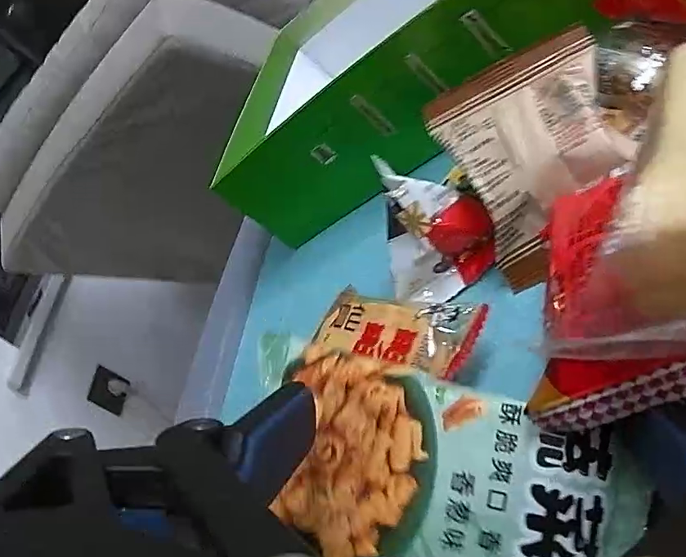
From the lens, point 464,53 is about 10.6 inches away.
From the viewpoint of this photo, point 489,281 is 9.1 inches away.
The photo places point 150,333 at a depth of 52.5 inches.
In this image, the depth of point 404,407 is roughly 5.6 inches.
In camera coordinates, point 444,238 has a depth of 9.2 inches.
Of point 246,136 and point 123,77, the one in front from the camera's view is point 246,136.
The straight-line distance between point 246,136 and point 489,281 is 8.9 inches.
